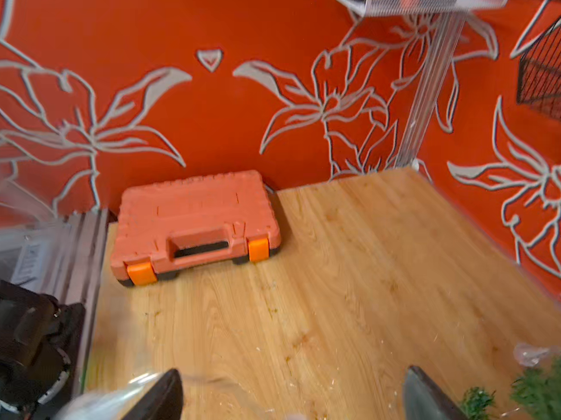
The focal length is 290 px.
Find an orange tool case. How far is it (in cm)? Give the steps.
Pixel: (198, 226)
Endpoints: (115, 241), (273, 208)
Size in pixels = sqrt((273 - 115)^2 + (241 - 208)^2) = 161 px
Physical size ≈ 26.3 cm
Distance from the camera = focal length * physical size / size in pixels = 290 * 26.3 / 161 = 47.4 cm
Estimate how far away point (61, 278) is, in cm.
48.0
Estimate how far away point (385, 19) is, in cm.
56.1
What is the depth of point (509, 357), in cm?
41.7
